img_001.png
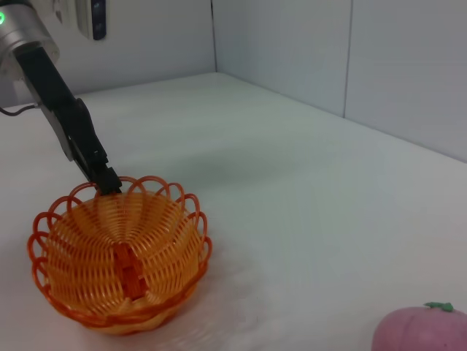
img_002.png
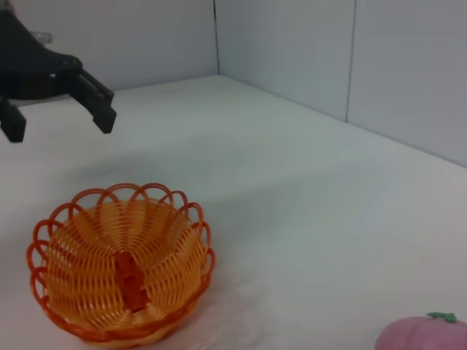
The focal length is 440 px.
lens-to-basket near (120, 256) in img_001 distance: 34.3 centimeters.
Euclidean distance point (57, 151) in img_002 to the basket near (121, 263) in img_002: 29.6 centimeters.
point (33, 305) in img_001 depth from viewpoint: 31.1 centimeters.
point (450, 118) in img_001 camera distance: 48.2 centimeters.
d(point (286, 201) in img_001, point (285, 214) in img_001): 2.4 centimeters.
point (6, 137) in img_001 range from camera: 62.5 centimeters.
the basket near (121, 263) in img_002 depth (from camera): 34.2 centimeters.
